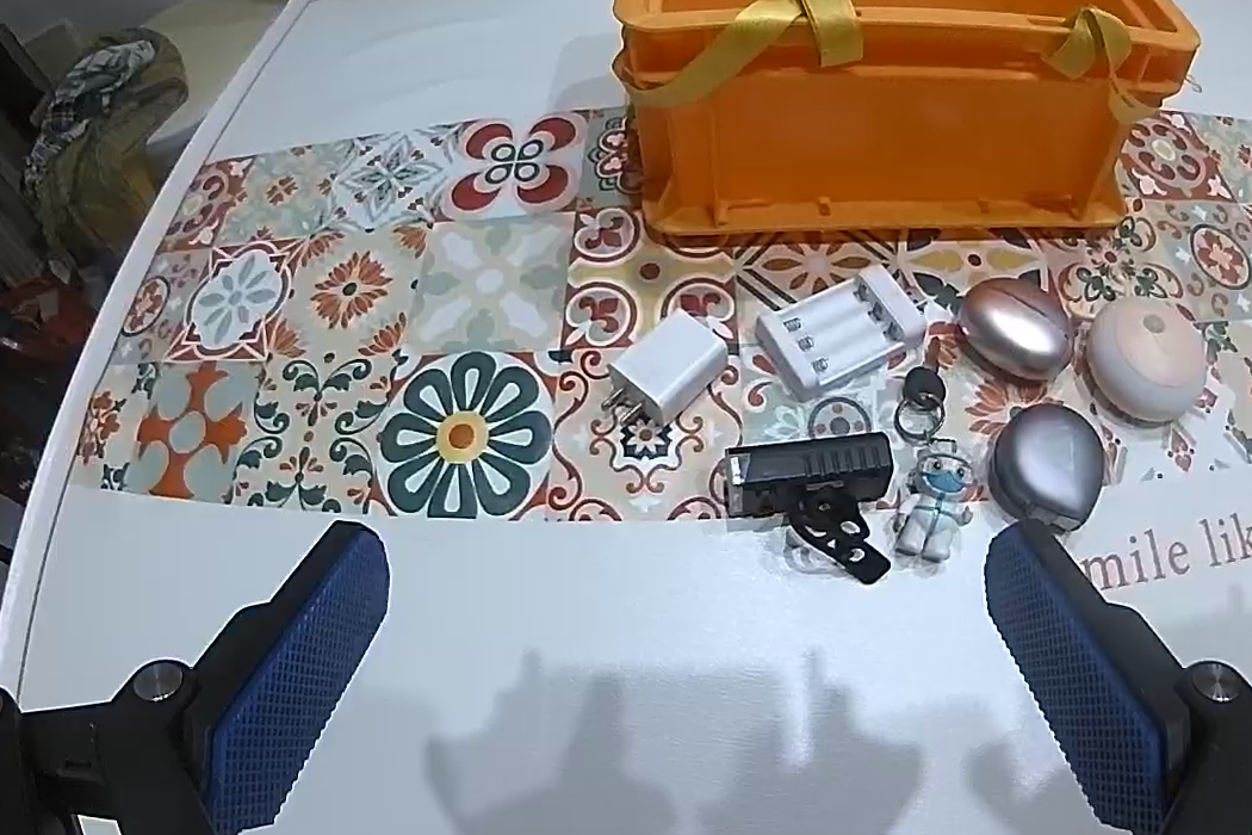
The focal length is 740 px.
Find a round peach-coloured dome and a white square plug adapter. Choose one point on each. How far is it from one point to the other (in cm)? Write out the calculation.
Round peach-coloured dome: at (1147, 360), depth: about 31.4 cm
White square plug adapter: at (669, 364), depth: about 34.2 cm
Gap in the image plane: about 23.8 cm
Depth gap = 34.2 - 31.4 = 2.8 cm
Total distance = sqrt(gap in the image plane^2 + depth gap^2) = sqrt(23.8^2 + 2.8^2) = 24.0 cm
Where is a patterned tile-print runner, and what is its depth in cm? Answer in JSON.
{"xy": [336, 286], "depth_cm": 41.8}
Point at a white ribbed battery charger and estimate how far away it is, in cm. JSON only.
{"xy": [840, 328], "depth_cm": 36.7}
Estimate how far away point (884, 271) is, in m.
0.375
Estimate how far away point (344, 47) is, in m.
0.591
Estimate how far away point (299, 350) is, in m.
0.390
